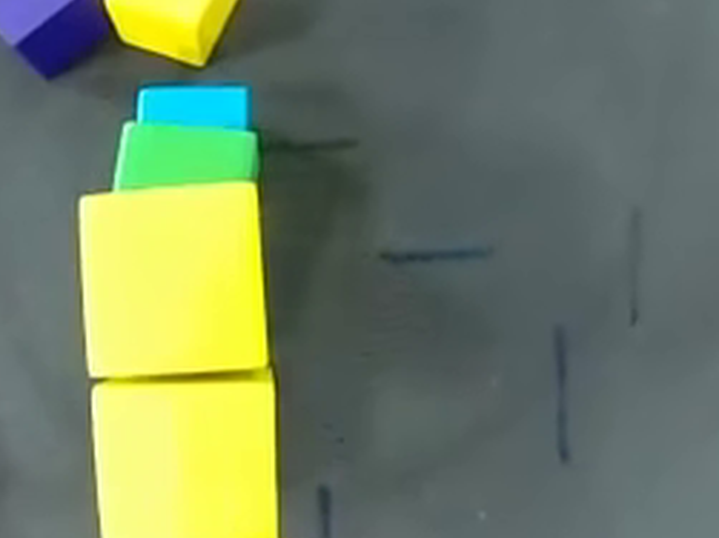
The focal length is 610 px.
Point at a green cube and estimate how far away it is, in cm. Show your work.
Position in the image: (158, 155)
Opposite edges: (118, 157), (256, 157)
Span in pixels = 256 - 118 = 138 px
True span ≈ 2.9 cm
Distance from the camera = focal length · true span / span in pixels = 610 · 2.9 / 138 = 12.8 cm
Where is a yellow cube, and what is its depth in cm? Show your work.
Position in the image: (184, 447)
Opposite edges: (95, 470), (272, 463)
Span in pixels = √((272 - 95)² + (470 - 463)²) = 177 px
True span ≈ 2.9 cm
Distance from the camera = focal length · true span / span in pixels = 610 · 2.9 / 177 = 10.0 cm
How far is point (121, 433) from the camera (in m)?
0.096
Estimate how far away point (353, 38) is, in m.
0.180
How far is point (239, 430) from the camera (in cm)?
9.6
